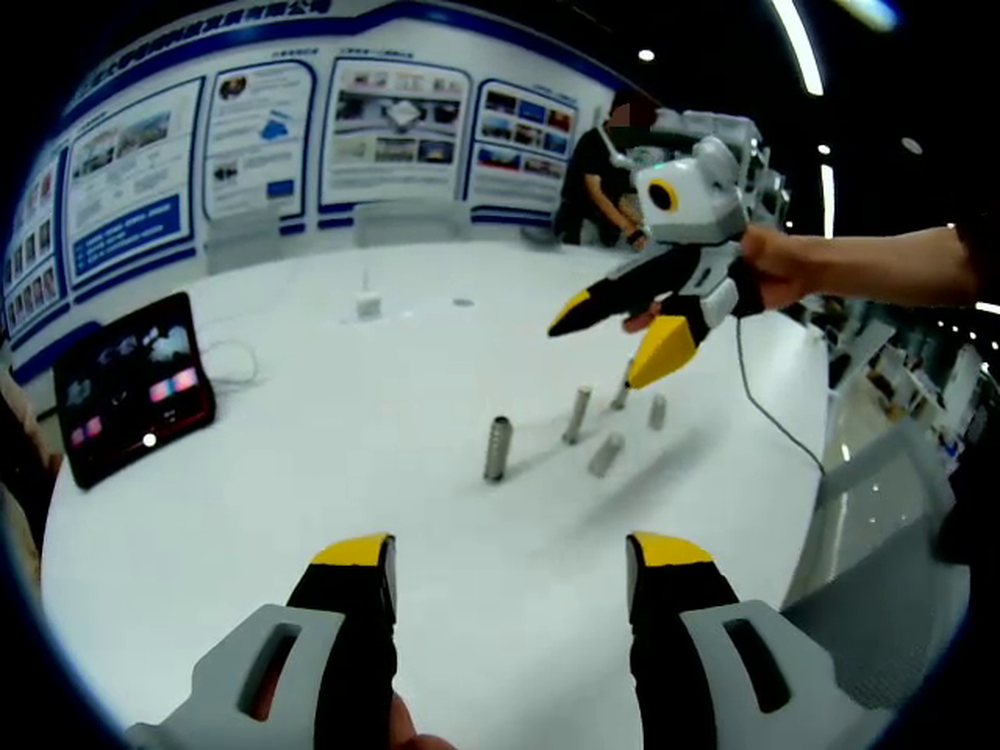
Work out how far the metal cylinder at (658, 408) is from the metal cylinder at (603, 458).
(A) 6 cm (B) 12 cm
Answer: B
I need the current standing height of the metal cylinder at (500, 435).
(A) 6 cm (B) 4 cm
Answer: A
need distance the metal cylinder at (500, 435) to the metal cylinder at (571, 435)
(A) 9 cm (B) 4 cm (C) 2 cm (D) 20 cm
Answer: A
